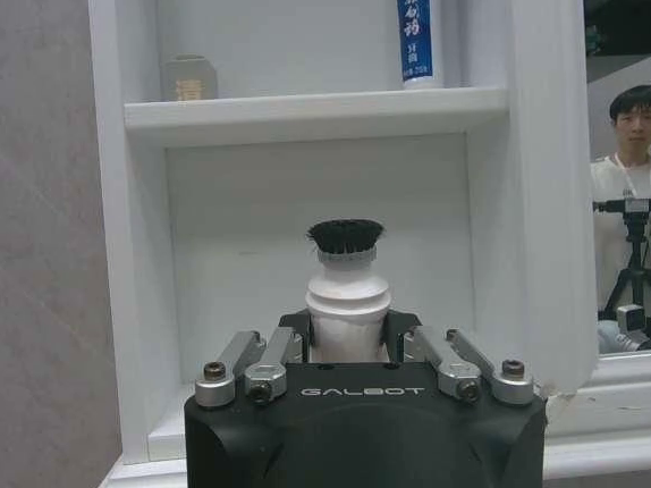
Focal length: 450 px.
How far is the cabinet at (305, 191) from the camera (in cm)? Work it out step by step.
Actual size: about 29.9 cm
Opposite edges: (103, 206), (587, 171)
Apparent size = sqrt((587 - 103)^2 + (206 - 171)^2) = 485 px
Depth = focal length * actual size / apparent size = 450 * 29.9 / 485 = 27.7 cm
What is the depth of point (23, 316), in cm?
35.1
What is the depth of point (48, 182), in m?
0.355
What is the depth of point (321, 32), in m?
0.374
